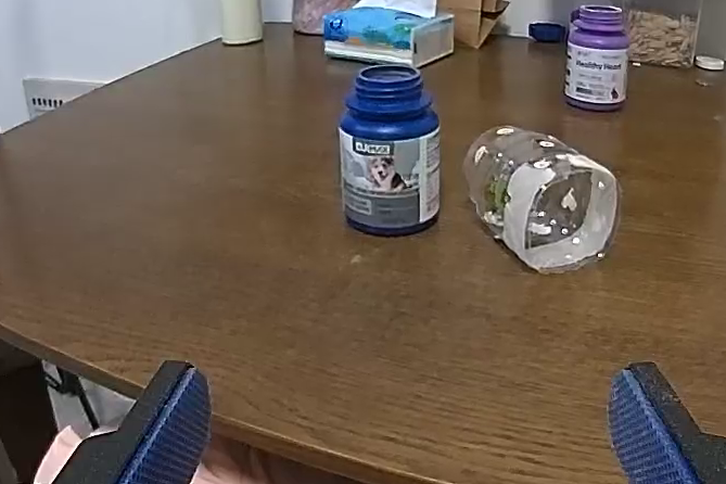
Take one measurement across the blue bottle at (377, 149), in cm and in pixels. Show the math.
Actual size ≈ 6.1 cm
Opposite edges: (340, 151), (439, 148)
Size in the image = sqrt((439 - 340)^2 + (151 - 148)^2) = 99 px
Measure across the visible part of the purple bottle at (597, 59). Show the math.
Actual size ≈ 10.3 cm
Opposite edges: (594, 109), (601, 6)
Size in the image = sqrt((601 - 594)^2 + (109 - 6)^2) = 103 px
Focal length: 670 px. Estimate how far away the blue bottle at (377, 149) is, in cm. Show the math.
Distance = focal length * actual size / size in the image = 670 * 6.1 / 99 = 41.3 cm
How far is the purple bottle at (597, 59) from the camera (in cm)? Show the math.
Distance = focal length * actual size / size in the image = 670 * 10.3 / 103 = 67.0 cm
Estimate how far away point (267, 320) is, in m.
0.348
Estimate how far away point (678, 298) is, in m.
0.356
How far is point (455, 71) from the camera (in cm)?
78.3
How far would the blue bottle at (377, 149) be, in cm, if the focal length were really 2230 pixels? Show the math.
Distance = focal length * actual size / size in the image = 2230 * 6.1 / 99 = 137.4 cm
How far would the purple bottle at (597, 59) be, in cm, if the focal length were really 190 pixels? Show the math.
Distance = focal length * actual size / size in the image = 190 * 10.3 / 103 = 19.0 cm
